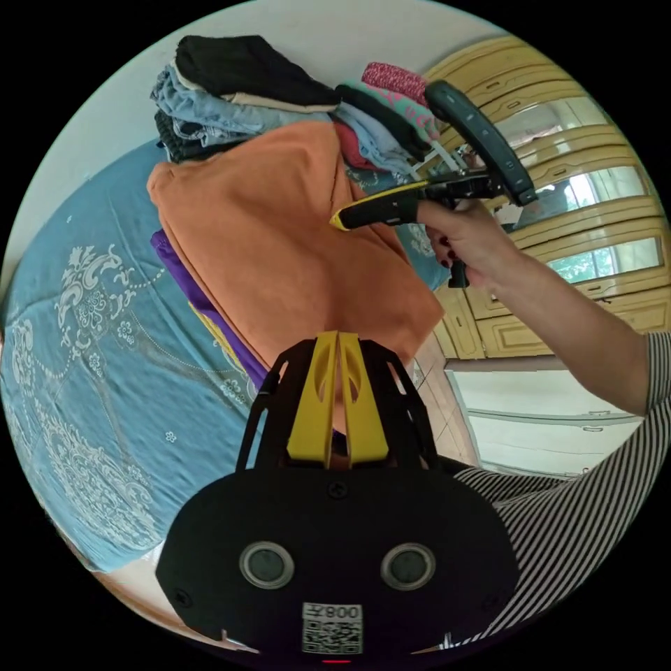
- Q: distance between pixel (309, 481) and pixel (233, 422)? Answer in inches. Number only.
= 18.2
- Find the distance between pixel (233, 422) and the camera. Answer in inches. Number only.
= 16.1
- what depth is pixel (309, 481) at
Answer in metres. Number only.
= 0.048
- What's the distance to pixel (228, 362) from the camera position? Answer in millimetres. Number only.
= 404
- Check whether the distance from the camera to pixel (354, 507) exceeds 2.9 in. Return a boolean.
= false
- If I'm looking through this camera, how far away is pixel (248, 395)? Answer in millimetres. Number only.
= 418
